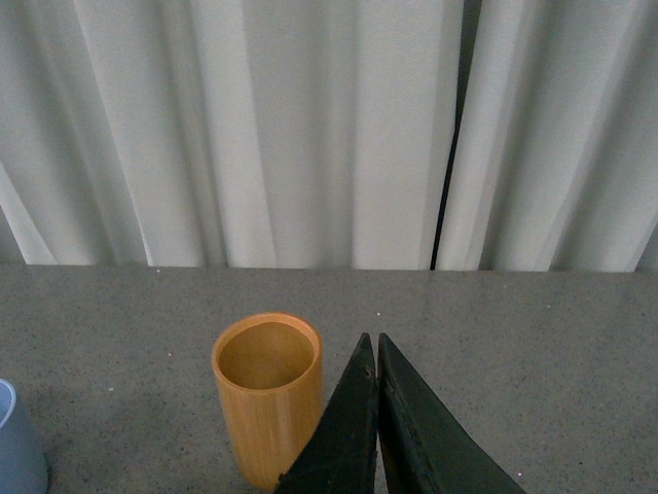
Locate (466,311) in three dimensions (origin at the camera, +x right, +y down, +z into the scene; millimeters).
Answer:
(180, 78, 540)

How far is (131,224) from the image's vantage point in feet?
1.991

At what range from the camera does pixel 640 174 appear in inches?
21.62

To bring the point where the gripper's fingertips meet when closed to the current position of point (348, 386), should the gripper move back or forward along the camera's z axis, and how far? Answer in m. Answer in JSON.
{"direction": "back", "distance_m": 0.021}

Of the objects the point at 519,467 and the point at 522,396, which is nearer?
the point at 519,467

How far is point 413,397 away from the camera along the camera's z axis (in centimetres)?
7.6

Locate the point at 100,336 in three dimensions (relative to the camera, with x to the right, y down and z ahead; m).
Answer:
(-0.280, 0.102, 0.496)

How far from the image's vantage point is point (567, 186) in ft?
1.765

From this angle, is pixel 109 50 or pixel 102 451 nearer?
pixel 102 451

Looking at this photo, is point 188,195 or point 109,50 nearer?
point 109,50

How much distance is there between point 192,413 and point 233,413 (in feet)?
0.450

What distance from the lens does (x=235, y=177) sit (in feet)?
1.788

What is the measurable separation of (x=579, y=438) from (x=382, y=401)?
0.401m

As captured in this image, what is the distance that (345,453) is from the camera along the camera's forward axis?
0.207ft

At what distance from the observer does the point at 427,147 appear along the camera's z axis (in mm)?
511

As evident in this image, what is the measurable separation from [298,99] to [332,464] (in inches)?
19.17

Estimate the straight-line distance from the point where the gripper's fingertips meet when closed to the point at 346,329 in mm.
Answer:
414

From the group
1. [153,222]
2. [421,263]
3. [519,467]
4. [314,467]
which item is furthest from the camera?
[421,263]

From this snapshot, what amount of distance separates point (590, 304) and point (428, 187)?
273 mm

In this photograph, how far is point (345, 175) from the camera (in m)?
0.577

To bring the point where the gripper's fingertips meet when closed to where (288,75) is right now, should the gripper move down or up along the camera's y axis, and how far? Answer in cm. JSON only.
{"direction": "up", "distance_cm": 22.8}

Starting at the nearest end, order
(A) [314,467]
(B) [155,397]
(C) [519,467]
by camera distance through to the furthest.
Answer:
(A) [314,467] < (C) [519,467] < (B) [155,397]

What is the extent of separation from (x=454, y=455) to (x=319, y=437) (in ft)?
0.070

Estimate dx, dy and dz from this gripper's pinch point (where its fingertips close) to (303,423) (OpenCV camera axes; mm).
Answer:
(-27, 104, 201)

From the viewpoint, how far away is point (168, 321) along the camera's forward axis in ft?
1.703

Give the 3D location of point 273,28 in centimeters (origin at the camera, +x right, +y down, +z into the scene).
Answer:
(-6.0, -24.3, 44.1)

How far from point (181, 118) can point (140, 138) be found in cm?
5.8
